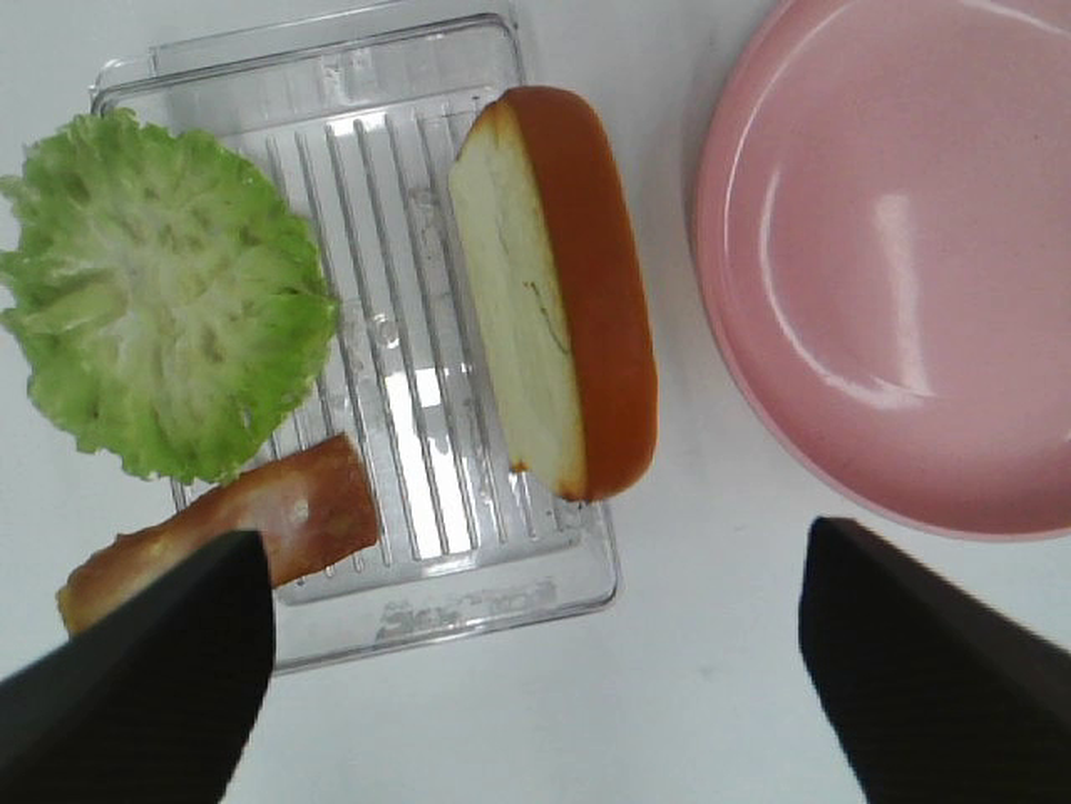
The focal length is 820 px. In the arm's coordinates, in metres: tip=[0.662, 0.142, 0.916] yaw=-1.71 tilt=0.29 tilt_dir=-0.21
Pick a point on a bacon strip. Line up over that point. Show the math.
Bacon strip: pixel (310, 506)
Going straight down, the gripper lands at: (514, 436)
Gap right in the picture ≈ -0.073 m
Gap up in the picture ≈ -0.034 m
Picture right, in the arm's axes = (cos(yaw), sin(yaw)) = (cos(-1.71), sin(-1.71)) = (-0.139, -0.990)
Picture up, in the arm's axes = (-sin(yaw), cos(yaw)) = (0.990, -0.139)
Move = gap right × picture right + gap up × picture up = -0.073 × (-0.139, -0.990) + (-0.034) × (0.990, -0.139) = (-0.024, 0.077) m
New position = tip + move = (0.662, 0.142) + (-0.024, 0.077) = (0.638, 0.219) m
Distance to move = √((-0.024)² + 0.077²) = 0.081 m
Already lined up (within 0.02 m)? 0.081 ≥ 0.02, so no
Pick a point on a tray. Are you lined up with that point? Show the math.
Tray: pixel (352, 104)
Going straight down, the gripper lands at: (514, 436)
Gap right in the picture ≈ -0.060 m
Gap up in the picture ≈ 0.112 m
Picture right, in the arm's axes = (cos(yaw), sin(yaw)) = (cos(-1.71), sin(-1.71)) = (-0.139, -0.990)
Picture up, in the arm's axes = (-sin(yaw), cos(yaw)) = (0.990, -0.139)
Move = gap right × picture right + gap up × picture up = -0.060 × (-0.139, -0.990) + 0.112 × (0.990, -0.139) = (0.119, 0.044) m
New position = tip + move = (0.662, 0.142) + (0.119, 0.044) = (0.781, 0.186) m
Distance to move = √(0.119² + 0.044²) = 0.127 m
Lined up (within 0.02 m)? 0.127 ≥ 0.02, so no
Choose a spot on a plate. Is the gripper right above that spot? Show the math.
Plate: pixel (882, 205)
Going straight down, the gripper lands at: (514, 436)
Gap right in the picture ≈ 0.134 m
Gap up in the picture ≈ 0.078 m
Picture right, in the arm's axes = (cos(yaw), sin(yaw)) = (cos(-1.71), sin(-1.71)) = (-0.139, -0.990)
Picture up, in the arm's axes = (-sin(yaw), cos(yaw)) = (0.990, -0.139)
Move = gap right × picture right + gap up × picture up = 0.134 × (-0.139, -0.990) + 0.078 × (0.990, -0.139) = (0.059, -0.144) m
New position = tip + move = (0.662, 0.142) + (0.059, -0.144) = (0.721, -0.002) m
Distance to move = √(0.059² + (-0.144)²) = 0.156 m
Lined up (within 0.02 m)? 0.156 ≥ 0.02, so no
